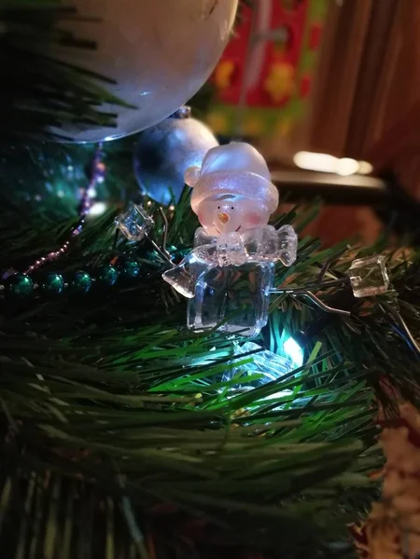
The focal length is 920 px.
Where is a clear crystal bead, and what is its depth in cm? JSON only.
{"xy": [231, 297], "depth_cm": 26.0}
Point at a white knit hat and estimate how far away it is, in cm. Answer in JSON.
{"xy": [232, 175], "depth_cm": 26.3}
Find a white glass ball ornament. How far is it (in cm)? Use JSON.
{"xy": [170, 156], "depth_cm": 32.7}
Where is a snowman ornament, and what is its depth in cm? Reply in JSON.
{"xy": [232, 243], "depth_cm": 25.7}
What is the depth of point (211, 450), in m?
0.210
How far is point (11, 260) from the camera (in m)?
0.261
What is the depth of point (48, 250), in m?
0.268
